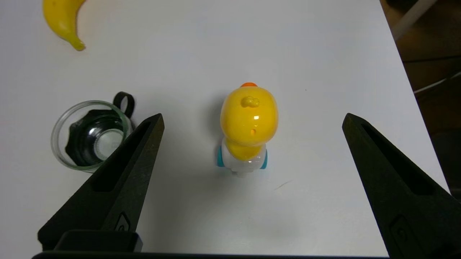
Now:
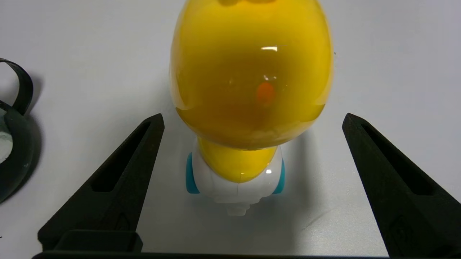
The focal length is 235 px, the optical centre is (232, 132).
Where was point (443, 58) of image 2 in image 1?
[372, 96]
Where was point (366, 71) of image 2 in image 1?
[322, 103]
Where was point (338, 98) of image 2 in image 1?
[301, 119]
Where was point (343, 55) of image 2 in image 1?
[309, 92]
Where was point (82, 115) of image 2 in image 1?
hidden
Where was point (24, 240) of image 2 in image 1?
hidden
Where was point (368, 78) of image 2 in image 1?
[322, 107]
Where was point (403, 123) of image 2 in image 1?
[338, 137]
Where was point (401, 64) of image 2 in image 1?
[344, 99]
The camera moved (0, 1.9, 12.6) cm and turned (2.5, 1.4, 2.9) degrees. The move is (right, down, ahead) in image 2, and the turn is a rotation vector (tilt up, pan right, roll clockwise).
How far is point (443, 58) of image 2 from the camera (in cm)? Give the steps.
Match in image 1: (372, 96)
Lens distortion: small
Without the rotation = (372, 96) rotated by (-2.5, -1.4, -2.9) degrees = (362, 100)
Parallax in x = 362 - 443 = -81 px
Pixels from centre = 362 - 232 = 130 px
Depth = (focal length * move right - pixels from centre * move ahead) / parallax = (235 * 0 - 130 * 12.6) / (-81) = (0 - 1638) / (-81) = -1638 / (-81) = 20.2 cm
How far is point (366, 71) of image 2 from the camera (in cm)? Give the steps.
Match in image 1: (322, 103)
Lens distortion: small
Without the rotation = (322, 103) rotated by (-2.5, -1.4, -2.9) degrees = (314, 109)
Parallax in x = 314 - 366 = -52 px
Pixels from centre = 314 - 232 = 82 px
Depth = (focal length * move right - pixels from centre * move ahead) / parallax = (235 * 0 - 82 * 12.6) / (-52) = (0 - 1033.2) / (-52) = -1033.2 / (-52) = 19.9 cm
